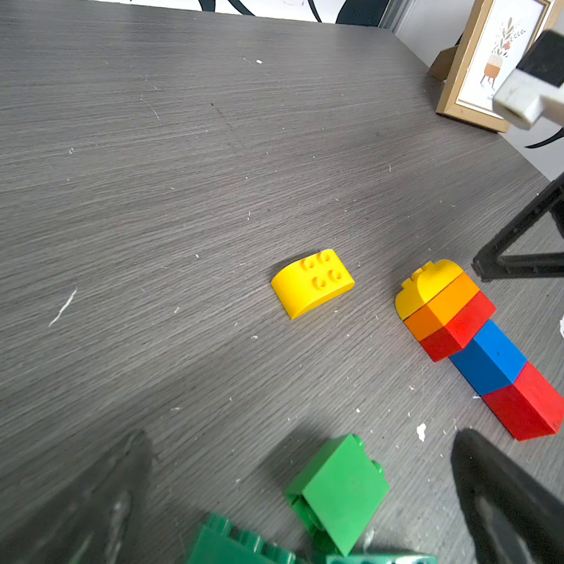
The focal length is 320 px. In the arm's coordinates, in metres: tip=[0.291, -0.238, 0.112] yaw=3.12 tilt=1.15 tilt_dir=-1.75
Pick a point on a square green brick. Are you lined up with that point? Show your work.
Square green brick: at (336, 494)
Spot straight below the gripper: (237, 483)
Offset right in the picture ≈ 0.043 m
Offset up in the picture ≈ -0.005 m
Picture right, in the arm's axes = (cos(yaw), sin(yaw)) = (cos(3.12), sin(3.12)) = (-1.000, 0.022)
Picture up, in the arm's axes = (-sin(yaw), cos(yaw)) = (-0.022, -1.000)
Move = offset right · picture right + offset up · picture up = 0.043 · (-1.000, 0.022) + (-0.005) · (-0.022, -1.000) = (-0.043, 0.006) m
Goal = tip + move = (0.291, -0.238) + (-0.043, 0.006) = (0.248, -0.232) m
Length of the move = √((-0.043)² + 0.006²) = 0.043 m
Lined up (within 0.02 m)? 0.043 ≥ 0.02, so no
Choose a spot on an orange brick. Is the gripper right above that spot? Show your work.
Orange brick: at (430, 318)
Spot straight below the gripper: (237, 483)
Offset right in the picture ≈ 0.132 m
Offset up in the picture ≈ 0.102 m
Picture right, in the arm's axes = (cos(yaw), sin(yaw)) = (cos(3.12), sin(3.12)) = (-1.000, 0.022)
Picture up, in the arm's axes = (-sin(yaw), cos(yaw)) = (-0.022, -1.000)
Move = offset right · picture right + offset up · picture up = 0.132 · (-1.000, 0.022) + 0.102 · (-0.022, -1.000) = (-0.134, -0.099) m
Goal = tip + move = (0.291, -0.238) + (-0.134, -0.099) = (0.157, -0.337) m
Length of the move = √((-0.134)² + (-0.099)²) = 0.167 m
Lined up (within 0.02 m)? 0.167 ≥ 0.02, so no
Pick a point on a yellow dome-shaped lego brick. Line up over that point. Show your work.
Yellow dome-shaped lego brick: at (434, 277)
Spot straight below the gripper: (237, 483)
Offset right in the picture ≈ 0.137 m
Offset up in the picture ≈ 0.134 m
Picture right, in the arm's axes = (cos(yaw), sin(yaw)) = (cos(3.12), sin(3.12)) = (-1.000, 0.022)
Picture up, in the arm's axes = (-sin(yaw), cos(yaw)) = (-0.022, -1.000)
Move = offset right · picture right + offset up · picture up = 0.137 · (-1.000, 0.022) + 0.134 · (-0.022, -1.000) = (-0.140, -0.131) m
Goal = tip + move = (0.291, -0.238) + (-0.140, -0.131) = (0.151, -0.369) m
Length of the move = √((-0.140)² + (-0.131)²) = 0.192 m
Already lined up (within 0.02 m)? 0.192 ≥ 0.02, so no
